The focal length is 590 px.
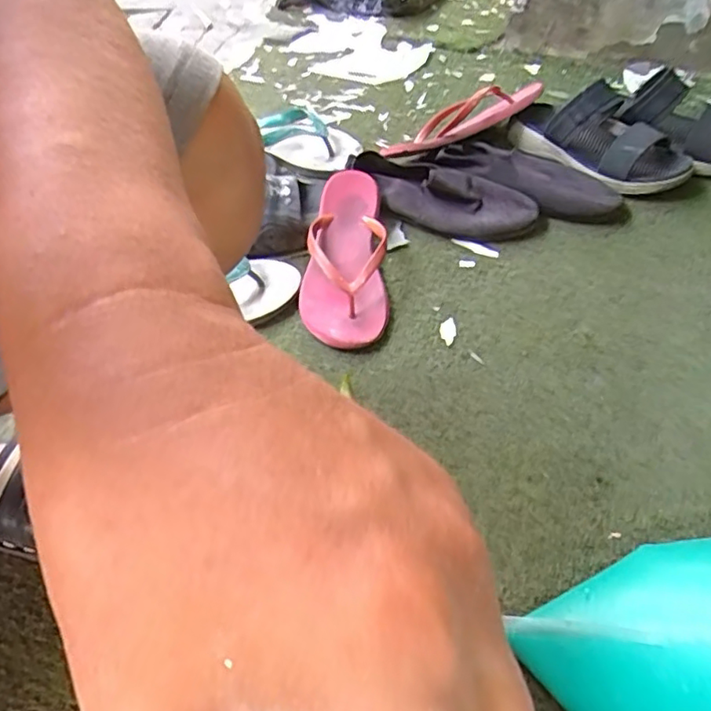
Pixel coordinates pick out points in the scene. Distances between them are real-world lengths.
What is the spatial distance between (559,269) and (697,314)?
14.8 cm

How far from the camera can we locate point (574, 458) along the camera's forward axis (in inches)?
20.76

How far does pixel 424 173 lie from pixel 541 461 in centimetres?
41.0

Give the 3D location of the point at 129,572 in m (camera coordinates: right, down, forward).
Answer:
(-0.037, 0.035, 0.096)

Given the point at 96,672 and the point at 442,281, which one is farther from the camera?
the point at 442,281

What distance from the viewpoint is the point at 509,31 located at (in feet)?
3.54

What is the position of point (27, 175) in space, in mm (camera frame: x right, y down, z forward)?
(-75, -41, 136)

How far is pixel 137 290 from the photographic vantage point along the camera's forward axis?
0.400ft

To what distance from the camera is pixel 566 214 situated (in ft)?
2.39

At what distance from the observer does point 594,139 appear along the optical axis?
79.5 centimetres

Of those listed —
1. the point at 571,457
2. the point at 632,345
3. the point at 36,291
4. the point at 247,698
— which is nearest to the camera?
the point at 247,698

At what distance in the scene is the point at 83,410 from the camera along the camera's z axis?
0.348 ft

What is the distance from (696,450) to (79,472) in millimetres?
557

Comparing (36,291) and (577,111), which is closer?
(36,291)

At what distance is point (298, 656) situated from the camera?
8.6 cm

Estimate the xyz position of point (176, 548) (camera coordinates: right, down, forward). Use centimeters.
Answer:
(-2.9, 3.1, 9.4)

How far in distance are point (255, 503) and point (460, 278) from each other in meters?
0.61

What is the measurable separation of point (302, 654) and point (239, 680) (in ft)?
0.04

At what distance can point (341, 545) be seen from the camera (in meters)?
0.09

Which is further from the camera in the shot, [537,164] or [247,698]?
[537,164]

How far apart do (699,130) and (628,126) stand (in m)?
0.09

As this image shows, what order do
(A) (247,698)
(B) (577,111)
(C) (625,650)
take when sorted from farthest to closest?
(B) (577,111) → (C) (625,650) → (A) (247,698)

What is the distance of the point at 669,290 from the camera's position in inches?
25.62
